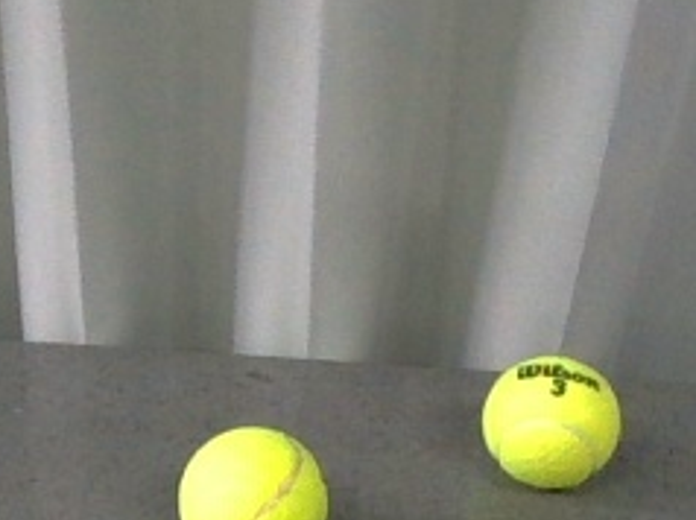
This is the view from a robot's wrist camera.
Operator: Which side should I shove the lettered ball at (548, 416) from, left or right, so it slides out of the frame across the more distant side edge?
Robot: right
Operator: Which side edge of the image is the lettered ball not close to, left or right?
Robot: left
